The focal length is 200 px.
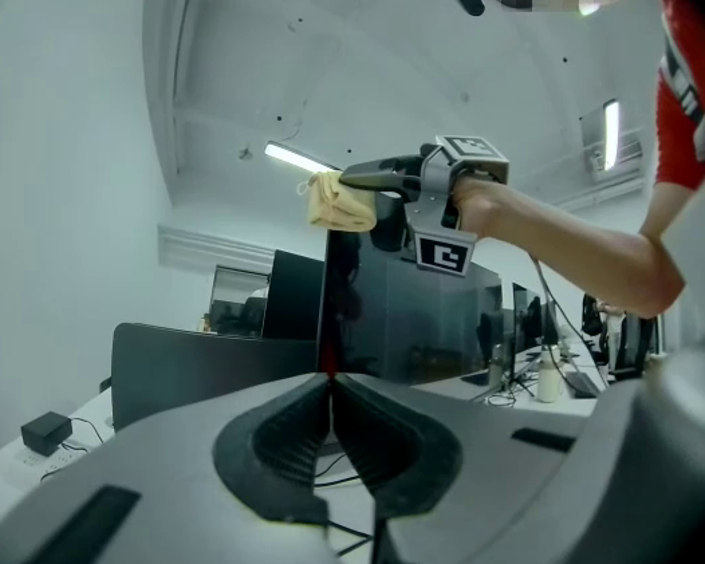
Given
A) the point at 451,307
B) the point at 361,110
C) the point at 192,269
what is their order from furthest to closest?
the point at 192,269 → the point at 361,110 → the point at 451,307

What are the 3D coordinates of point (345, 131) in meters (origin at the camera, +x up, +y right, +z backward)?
(2.011, -0.051, -2.319)

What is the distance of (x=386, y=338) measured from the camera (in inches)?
12.89

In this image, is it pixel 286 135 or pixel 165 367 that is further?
pixel 286 135

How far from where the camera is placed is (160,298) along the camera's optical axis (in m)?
2.18

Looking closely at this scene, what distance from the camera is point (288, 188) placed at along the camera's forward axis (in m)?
3.24

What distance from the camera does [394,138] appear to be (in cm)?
242.9

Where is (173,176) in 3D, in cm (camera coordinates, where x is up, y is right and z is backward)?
(168.7, -280.6, -223.3)

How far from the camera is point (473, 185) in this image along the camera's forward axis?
0.18 m

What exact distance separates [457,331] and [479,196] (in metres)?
0.36

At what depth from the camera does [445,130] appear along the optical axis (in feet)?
7.33

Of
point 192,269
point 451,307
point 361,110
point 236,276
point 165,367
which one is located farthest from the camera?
point 236,276

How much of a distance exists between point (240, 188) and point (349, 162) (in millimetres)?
1900

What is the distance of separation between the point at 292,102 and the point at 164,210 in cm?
224.8

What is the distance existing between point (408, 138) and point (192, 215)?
3401 millimetres

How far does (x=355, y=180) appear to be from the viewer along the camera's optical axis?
0.784 feet

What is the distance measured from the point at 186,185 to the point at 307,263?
3.47m

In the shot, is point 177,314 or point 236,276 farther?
point 236,276

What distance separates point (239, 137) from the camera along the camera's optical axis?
2150 millimetres

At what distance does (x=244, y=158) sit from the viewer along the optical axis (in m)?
2.05

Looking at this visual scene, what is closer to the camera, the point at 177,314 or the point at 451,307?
the point at 451,307

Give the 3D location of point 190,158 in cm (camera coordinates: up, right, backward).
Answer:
(198.0, -253.5, -228.9)

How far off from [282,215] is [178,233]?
1.75 meters
